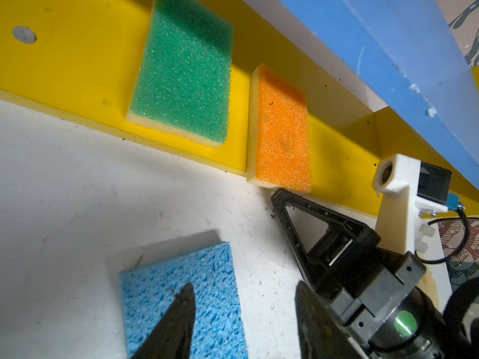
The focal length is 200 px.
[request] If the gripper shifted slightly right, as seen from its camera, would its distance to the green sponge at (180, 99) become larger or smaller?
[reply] larger
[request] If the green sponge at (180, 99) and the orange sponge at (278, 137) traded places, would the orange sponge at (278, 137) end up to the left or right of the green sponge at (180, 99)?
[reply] left
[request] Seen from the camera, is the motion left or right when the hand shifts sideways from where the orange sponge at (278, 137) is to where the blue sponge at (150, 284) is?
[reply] left
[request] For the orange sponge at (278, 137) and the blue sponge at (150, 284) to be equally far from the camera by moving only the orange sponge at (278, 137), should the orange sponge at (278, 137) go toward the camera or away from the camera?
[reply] toward the camera
